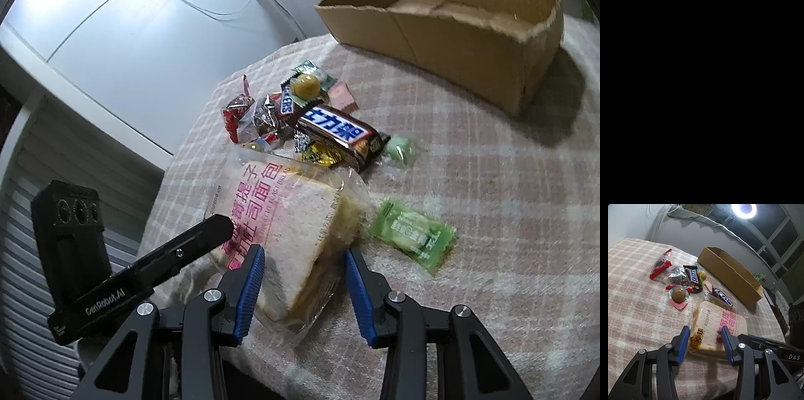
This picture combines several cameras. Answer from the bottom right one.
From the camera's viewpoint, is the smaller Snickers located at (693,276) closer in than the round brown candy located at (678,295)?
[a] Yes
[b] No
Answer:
b
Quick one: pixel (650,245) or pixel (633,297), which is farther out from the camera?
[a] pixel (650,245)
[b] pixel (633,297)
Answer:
a
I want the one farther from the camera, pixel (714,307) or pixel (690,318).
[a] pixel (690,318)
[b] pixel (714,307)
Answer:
a
